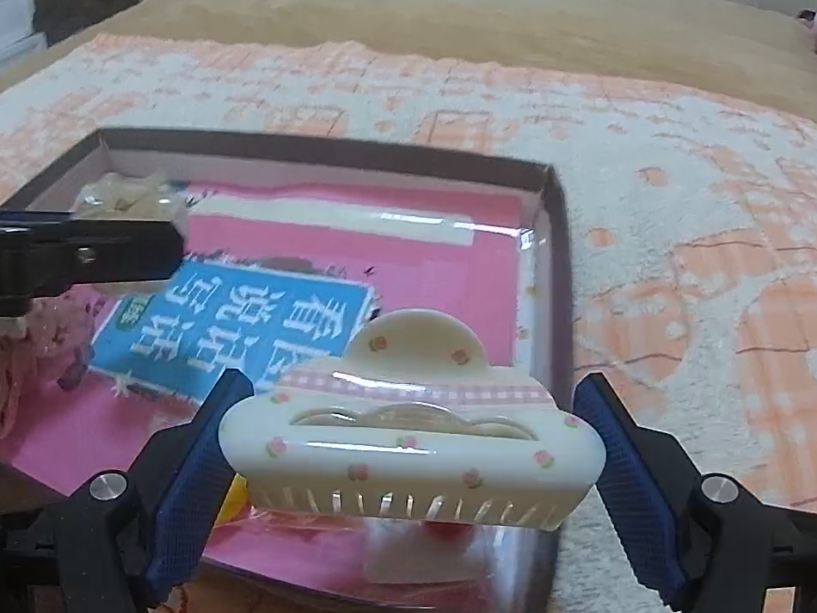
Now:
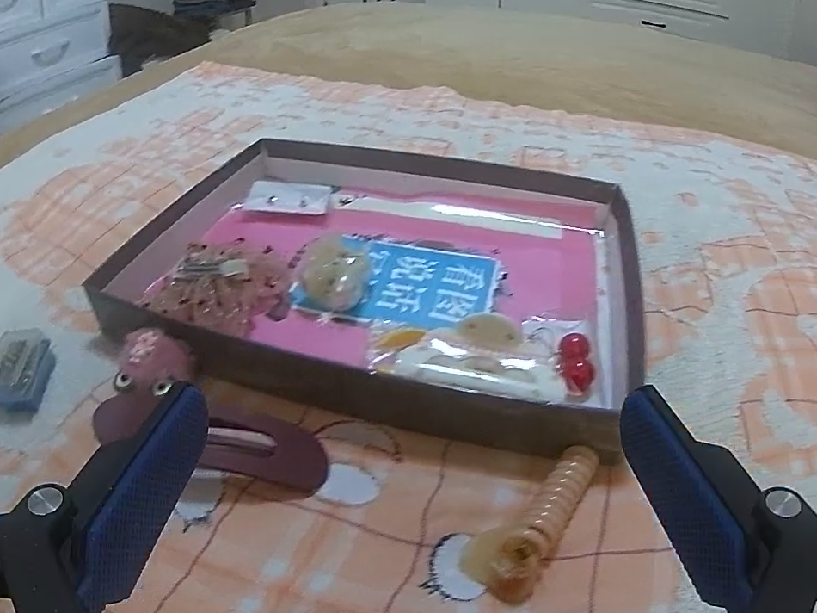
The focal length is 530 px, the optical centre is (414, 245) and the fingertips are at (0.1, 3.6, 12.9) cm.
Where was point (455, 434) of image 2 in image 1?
[266, 595]
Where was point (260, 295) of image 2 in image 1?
[43, 357]
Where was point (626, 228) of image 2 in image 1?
[559, 226]
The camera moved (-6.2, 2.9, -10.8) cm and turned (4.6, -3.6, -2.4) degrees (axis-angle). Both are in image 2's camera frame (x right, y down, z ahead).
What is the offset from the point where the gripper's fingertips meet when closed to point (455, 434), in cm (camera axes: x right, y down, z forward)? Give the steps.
Match in image 1: (266, 595)
Lens distortion: too large to triangulate
Depth ~ 23.0 cm
Right of the camera ~ 1.9 cm
Down from the camera ~ 8.6 cm
Offset = (right, down, depth) - fingertips = (1.9, 8.6, 23.0) - (0.1, 3.6, 12.9) = (1.8, 5.0, 10.1) cm
Would closing now pinch that exact spot? no
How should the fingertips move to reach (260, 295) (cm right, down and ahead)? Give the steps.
Match in image 1: (43, 357)
Lens distortion: too large to triangulate
Depth ~ 30.1 cm
Right of the camera ~ -9.0 cm
Down from the camera ~ 2.9 cm
Offset = (right, down, depth) - fingertips = (-9.0, 2.9, 30.1) - (0.1, 3.6, 12.9) = (-9.1, -0.7, 17.2) cm
Would closing now pinch that exact spot? no
